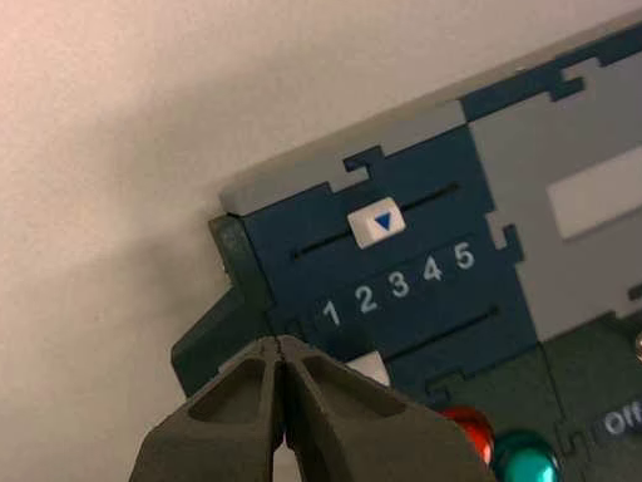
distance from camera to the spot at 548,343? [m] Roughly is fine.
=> 0.25
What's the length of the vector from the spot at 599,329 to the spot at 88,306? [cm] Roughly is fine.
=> 25
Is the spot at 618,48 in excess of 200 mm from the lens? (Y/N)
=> Y.
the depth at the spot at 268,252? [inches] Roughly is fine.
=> 8
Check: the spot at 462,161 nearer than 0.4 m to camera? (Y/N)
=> Y.
